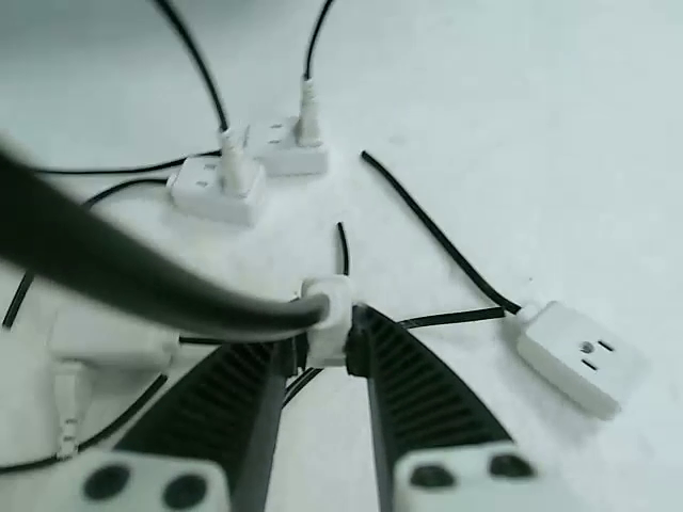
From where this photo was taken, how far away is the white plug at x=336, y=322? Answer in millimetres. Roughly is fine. approx. 123 millimetres
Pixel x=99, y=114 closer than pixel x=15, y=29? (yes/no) yes
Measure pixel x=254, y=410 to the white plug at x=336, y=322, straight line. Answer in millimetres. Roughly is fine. approx. 37 millimetres
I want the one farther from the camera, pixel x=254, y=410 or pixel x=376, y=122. pixel x=376, y=122
